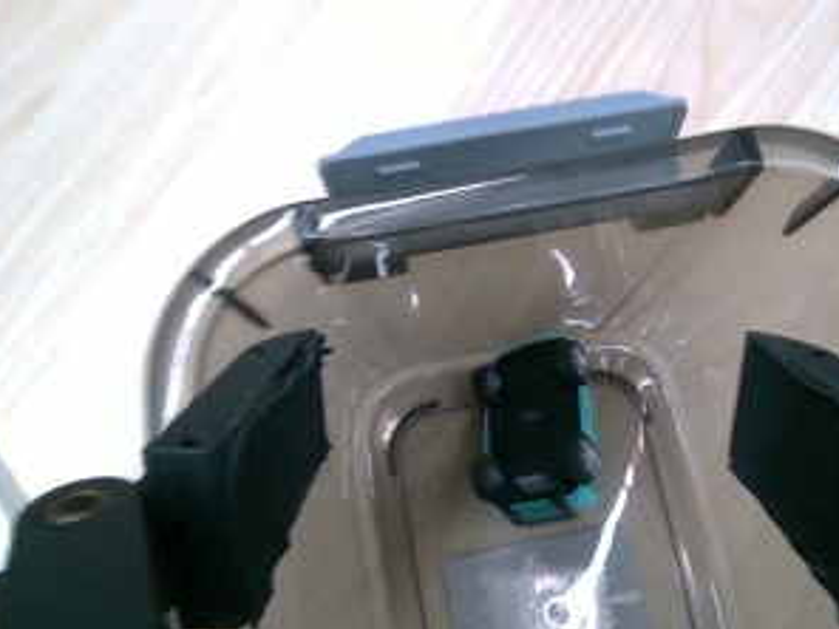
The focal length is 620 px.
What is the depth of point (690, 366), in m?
0.25
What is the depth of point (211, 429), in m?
0.07
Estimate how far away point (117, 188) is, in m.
0.26
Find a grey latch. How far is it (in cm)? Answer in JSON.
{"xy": [511, 140], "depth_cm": 14.3}
